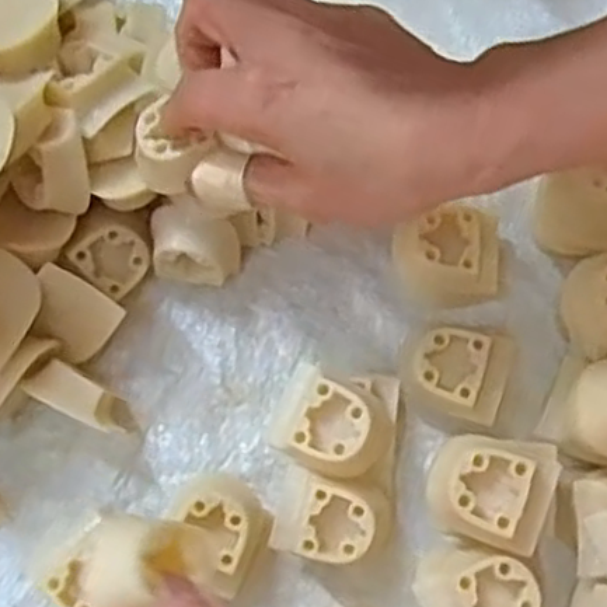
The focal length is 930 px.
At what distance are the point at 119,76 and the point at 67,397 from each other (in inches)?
5.24

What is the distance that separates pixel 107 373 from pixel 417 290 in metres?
0.145

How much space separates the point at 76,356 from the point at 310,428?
0.366ft

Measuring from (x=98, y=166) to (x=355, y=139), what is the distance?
0.129 m

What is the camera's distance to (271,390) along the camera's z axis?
42.2 cm

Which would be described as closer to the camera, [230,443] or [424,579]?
[424,579]

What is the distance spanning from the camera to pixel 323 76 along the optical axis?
31.3 cm

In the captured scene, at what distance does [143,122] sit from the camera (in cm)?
37.7

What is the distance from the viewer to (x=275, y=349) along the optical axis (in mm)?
426

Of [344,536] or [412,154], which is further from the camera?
[344,536]

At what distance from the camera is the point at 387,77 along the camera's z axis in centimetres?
31.4

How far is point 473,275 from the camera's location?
0.404 m

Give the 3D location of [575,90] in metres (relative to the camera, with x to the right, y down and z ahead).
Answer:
(0.082, -0.064, 0.284)

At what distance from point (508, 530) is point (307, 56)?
18.6 cm

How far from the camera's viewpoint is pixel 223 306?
0.432 m

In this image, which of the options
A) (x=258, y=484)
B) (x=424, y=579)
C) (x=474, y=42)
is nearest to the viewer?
(x=424, y=579)

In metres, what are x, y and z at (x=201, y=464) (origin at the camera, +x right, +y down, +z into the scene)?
(-0.046, 0.072, 0.415)

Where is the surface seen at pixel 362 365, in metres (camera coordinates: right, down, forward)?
(0.027, 0.028, 0.425)

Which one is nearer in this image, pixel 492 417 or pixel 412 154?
pixel 412 154

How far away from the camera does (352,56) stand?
1.042 feet

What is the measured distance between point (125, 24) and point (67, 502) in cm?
21.4

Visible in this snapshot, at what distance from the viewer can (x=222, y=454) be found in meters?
0.413

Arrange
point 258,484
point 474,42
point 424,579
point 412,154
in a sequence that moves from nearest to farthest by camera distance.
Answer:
point 412,154
point 424,579
point 258,484
point 474,42
